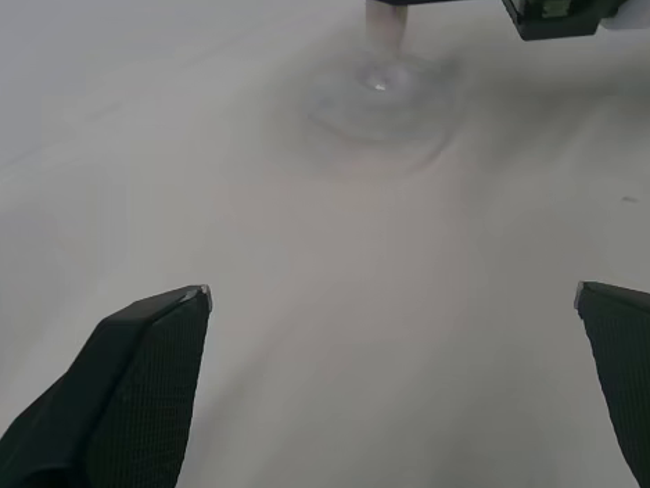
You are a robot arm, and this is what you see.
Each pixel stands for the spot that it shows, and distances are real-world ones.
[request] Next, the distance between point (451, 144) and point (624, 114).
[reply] around 9.1 cm
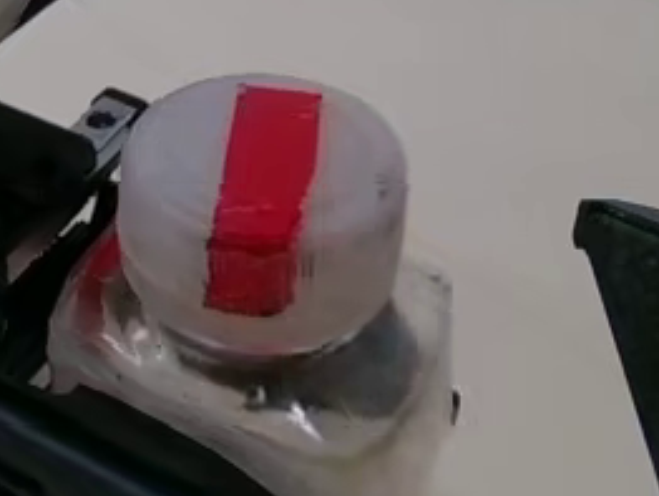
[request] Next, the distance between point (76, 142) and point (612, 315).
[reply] around 12.3 cm
